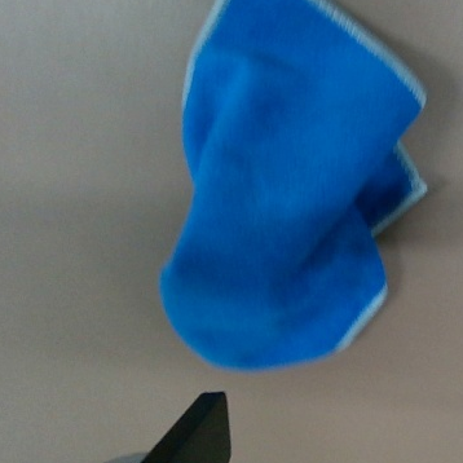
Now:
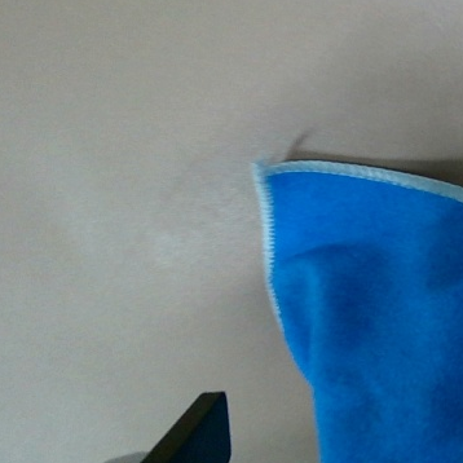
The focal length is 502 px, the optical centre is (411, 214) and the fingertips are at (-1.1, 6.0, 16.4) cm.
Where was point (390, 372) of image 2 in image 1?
[277, 172]
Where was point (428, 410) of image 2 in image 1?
[297, 213]
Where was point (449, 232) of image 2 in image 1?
[376, 93]
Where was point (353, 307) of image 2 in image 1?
[267, 111]
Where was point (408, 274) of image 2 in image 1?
[327, 108]
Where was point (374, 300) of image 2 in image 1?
[288, 113]
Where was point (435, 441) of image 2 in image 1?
[292, 236]
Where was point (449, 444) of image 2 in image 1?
[301, 244]
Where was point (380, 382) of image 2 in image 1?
[266, 175]
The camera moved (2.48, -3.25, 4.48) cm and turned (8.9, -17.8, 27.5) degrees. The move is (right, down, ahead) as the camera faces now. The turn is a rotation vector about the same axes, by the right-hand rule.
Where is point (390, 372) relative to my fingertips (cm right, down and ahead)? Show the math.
Match in image 1: (277, 172)
Lens distortion: small
Corrected for the turn = (277, 172) rotated by (-8.9, 17.8, -27.5) degrees = (444, 276)
Disparity in y = 276 - 372 = -96 px
Pixels from centre = 276 - 214 = 62 px
Depth = (focal length * move down - pixels from centre * move ahead) / disparity = (502 * (-3.25) - 62 * 4.48) / (-96) = (-1631.5 - 277.76) / (-96) = -1909.26 / (-96) = 19.9 cm
Right of the camera = (x - centre x) * depth / focal length = (390 - 411) * 19.9 / 502 = -0.8 cm
Down from the camera = (y - centre y) * depth / focal length = (372 - 214) * 19.9 / 502 = 6.3 cm
From the fingertips = (right, down, depth) - fingertips = (-0.8, 6.3, 19.9) - (-1.1, 6.0, 16.4) = (0.3, 0.3, 3.5) cm
Is that point where the fingertips would close? no
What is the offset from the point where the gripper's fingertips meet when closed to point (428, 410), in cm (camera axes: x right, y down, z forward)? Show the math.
Match in image 1: (297, 213)
Lens distortion: small
Corrected for the turn = (297, 213) rotated by (-8.9, 17.8, -27.5) degrees = (480, 305)
Disparity in y = 305 - 410 = -105 px
Pixels from centre = 305 - 214 = 91 px
Depth = (focal length * move down - pixels from centre * move ahead) / disparity = (502 * (-3.25) - 91 * 4.48) / (-105) = (-1631.5 - 407.68) / (-105) = -2039.18 / (-105) = 19.4 cm
Right of the camera = (x - centre x) * depth / focal length = (428 - 411) * 19.4 / 502 = 0.7 cm
Down from the camera = (y - centre y) * depth / focal length = (410 - 214) * 19.4 / 502 = 7.6 cm
From the fingertips = (right, down, depth) - fingertips = (0.7, 7.6, 19.4) - (-1.1, 6.0, 16.4) = (1.8, 1.6, 3.0) cm
Is that point where the fingertips would close? no
